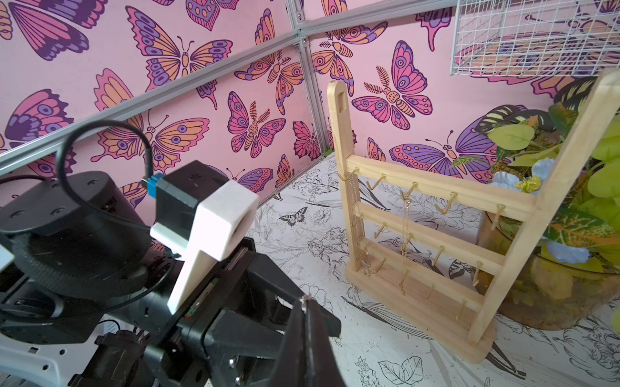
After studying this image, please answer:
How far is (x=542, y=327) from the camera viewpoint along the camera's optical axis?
0.33 metres

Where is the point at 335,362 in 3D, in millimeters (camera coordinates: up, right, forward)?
(-47, 9, 64)

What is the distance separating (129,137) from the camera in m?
0.53

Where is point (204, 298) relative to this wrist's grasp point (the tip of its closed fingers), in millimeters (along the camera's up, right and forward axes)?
(-17, -68, 51)

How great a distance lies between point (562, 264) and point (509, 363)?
171 mm

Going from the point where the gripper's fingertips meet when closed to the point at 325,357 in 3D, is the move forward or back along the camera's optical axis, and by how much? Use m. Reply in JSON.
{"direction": "back", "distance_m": 0.031}

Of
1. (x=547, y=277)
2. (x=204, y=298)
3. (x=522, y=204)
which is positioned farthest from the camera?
(x=547, y=277)

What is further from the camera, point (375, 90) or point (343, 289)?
point (375, 90)

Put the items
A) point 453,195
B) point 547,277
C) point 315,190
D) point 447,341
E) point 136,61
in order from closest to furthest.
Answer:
point 453,195 < point 547,277 < point 447,341 < point 136,61 < point 315,190

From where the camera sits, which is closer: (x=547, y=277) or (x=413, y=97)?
(x=547, y=277)

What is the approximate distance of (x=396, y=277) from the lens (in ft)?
1.42

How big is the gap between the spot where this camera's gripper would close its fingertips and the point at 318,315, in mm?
14

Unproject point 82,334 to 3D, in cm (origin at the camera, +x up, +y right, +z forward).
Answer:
(-10.8, -17.9, 17.5)

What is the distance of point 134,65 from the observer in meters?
0.49

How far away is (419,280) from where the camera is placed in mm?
350

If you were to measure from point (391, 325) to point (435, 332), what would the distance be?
0.07 m

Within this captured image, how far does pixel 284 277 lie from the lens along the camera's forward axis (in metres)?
0.17

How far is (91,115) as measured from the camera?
1.550ft

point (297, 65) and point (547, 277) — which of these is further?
point (297, 65)

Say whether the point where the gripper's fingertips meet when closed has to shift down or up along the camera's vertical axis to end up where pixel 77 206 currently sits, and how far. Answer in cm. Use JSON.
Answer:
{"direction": "up", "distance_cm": 4.1}

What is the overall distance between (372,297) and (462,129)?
40.3 centimetres

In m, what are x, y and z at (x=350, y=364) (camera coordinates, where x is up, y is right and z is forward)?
(-0.272, 0.078, 0.364)

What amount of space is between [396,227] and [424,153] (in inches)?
14.61

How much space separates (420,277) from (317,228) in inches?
11.52

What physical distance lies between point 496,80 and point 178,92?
68.4 centimetres

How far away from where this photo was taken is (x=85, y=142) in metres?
0.48

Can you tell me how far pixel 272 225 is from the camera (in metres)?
0.65
